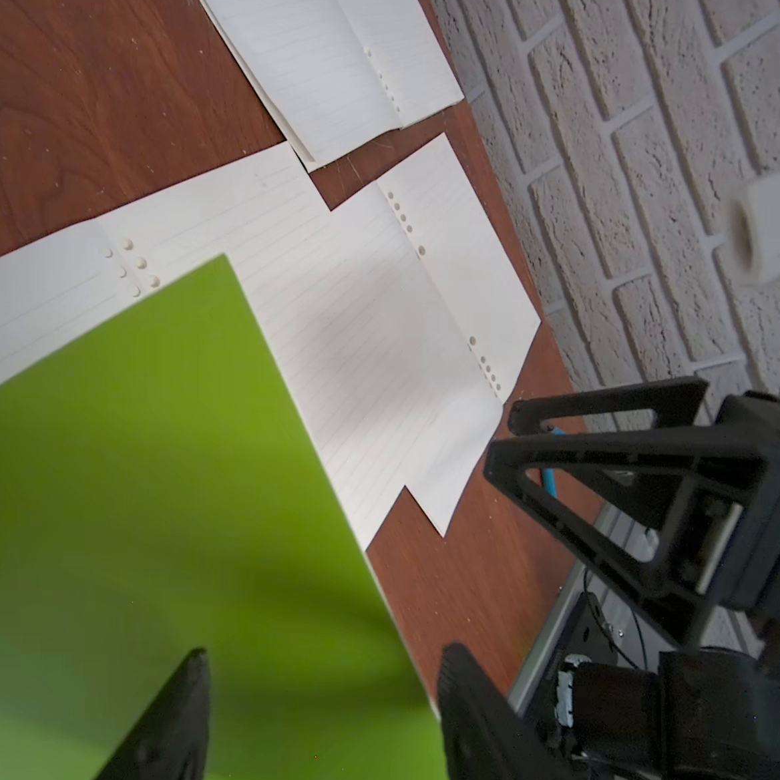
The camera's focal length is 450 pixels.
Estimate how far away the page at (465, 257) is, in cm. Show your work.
Physical size: about 20.7 cm
Opposite edges: (409, 156), (523, 361)
Size in pixels = sqrt((523 - 409)^2 + (361 - 156)^2) = 235 px
Depth = focal length * physical size / size in pixels = 450 * 20.7 / 235 = 39.6 cm
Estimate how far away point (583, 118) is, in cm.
48.0
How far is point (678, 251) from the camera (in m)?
0.469
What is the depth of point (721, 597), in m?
0.138
